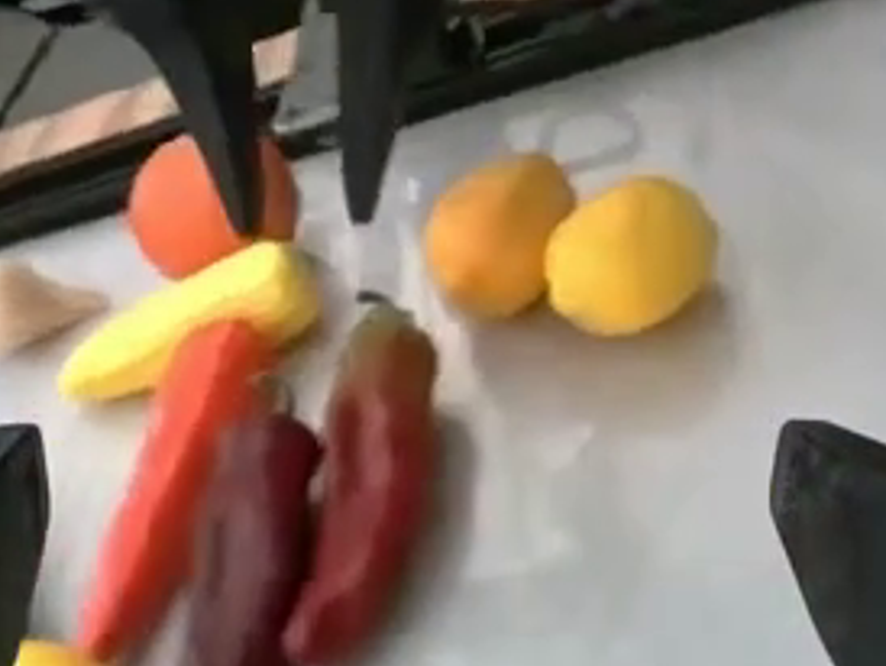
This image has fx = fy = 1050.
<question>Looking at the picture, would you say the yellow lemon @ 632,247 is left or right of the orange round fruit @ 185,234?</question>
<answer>right</answer>
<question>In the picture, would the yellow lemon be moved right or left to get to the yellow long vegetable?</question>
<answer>left</answer>
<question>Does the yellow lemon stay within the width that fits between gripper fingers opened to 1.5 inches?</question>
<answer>no</answer>
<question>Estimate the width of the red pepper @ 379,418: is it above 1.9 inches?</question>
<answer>no</answer>
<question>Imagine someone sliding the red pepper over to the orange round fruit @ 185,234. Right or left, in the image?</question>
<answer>left</answer>
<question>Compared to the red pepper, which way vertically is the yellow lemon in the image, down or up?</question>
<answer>up</answer>
